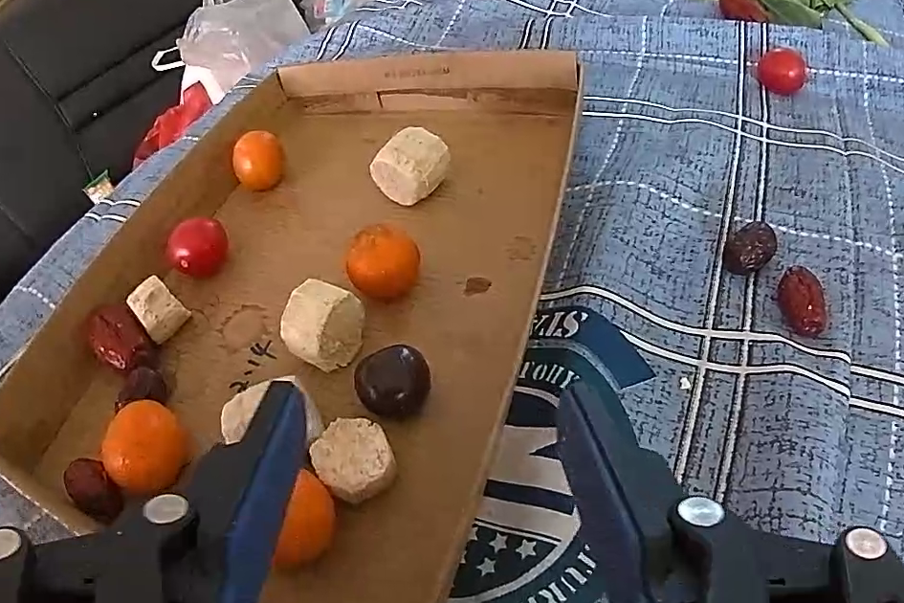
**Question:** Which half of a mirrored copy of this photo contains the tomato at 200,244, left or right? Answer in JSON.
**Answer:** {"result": "right"}

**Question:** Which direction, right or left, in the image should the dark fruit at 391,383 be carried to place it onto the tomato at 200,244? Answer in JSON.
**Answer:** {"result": "left"}

